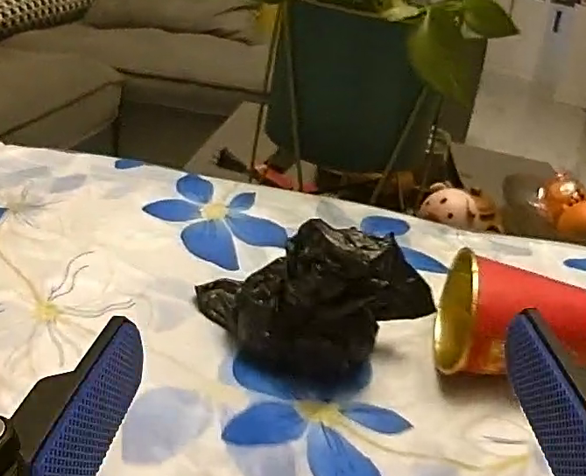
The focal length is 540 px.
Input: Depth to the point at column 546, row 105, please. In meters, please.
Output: 3.581 meters
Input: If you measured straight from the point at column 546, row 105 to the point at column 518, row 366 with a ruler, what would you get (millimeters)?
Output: 4054 millimeters
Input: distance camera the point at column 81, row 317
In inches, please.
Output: 9.8 inches
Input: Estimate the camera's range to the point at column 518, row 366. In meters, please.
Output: 0.106 meters
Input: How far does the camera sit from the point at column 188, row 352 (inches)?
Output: 9.9 inches
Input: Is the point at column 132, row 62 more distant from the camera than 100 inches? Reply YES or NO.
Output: NO
